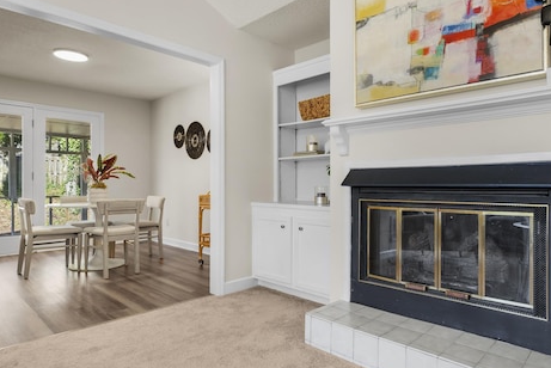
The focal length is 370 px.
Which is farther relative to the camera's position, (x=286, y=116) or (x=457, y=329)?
(x=286, y=116)

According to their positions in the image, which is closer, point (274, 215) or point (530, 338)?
point (530, 338)

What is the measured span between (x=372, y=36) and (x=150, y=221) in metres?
4.10

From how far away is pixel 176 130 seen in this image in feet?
21.2

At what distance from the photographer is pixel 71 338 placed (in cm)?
262

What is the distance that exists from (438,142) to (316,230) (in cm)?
130

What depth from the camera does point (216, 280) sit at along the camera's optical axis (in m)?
3.53

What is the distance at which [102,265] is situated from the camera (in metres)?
4.76

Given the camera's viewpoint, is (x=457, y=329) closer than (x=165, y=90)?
Yes

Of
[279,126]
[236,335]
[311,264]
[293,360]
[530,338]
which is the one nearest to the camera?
[530,338]

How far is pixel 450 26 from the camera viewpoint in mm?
2070

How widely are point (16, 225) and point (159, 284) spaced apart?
3.33m

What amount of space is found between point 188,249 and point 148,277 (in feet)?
5.98

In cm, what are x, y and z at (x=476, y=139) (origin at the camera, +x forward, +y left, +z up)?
(198, -112, 25)

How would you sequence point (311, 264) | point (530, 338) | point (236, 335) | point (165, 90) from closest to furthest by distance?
point (530, 338), point (236, 335), point (311, 264), point (165, 90)

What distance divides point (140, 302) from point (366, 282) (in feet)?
6.62

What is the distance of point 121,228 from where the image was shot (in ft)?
14.9

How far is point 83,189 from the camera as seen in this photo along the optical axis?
657 centimetres

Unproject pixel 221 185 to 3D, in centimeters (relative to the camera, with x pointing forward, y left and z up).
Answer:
(355, 48, -2)

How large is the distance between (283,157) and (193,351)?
216cm

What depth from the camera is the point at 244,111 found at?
12.2ft

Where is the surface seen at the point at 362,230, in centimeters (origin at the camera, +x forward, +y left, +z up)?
(252, -60, -32)

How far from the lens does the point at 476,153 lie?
197 centimetres
